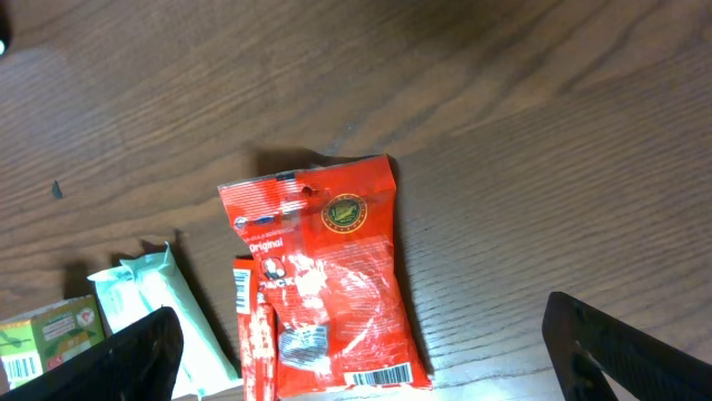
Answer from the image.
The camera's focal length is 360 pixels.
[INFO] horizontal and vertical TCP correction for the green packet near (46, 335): 0.23 metres left; 0.14 metres down
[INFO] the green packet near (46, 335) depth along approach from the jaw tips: 0.13 metres
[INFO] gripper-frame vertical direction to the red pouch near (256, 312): down
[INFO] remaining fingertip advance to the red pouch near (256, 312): 0.14 metres
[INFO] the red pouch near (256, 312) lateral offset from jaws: 0.07 metres left
